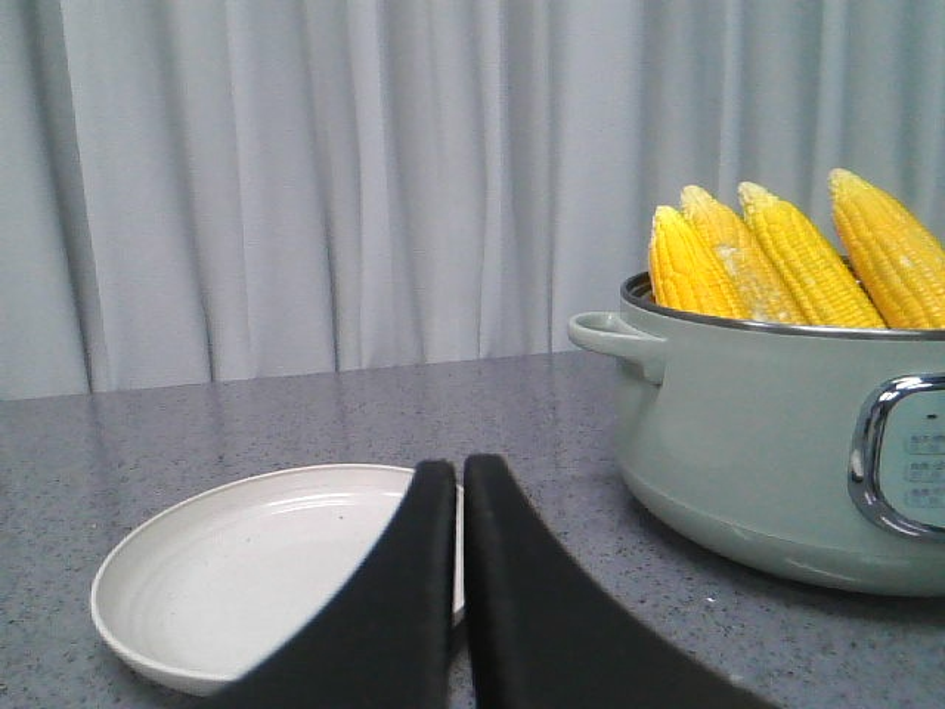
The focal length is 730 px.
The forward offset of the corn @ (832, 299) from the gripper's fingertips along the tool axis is 12.5 inches.
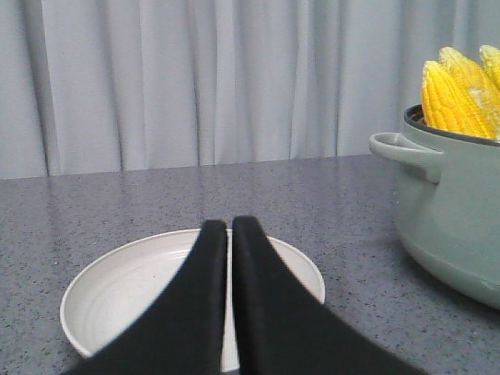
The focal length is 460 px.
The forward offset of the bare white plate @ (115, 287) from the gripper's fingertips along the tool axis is 8.2 inches.
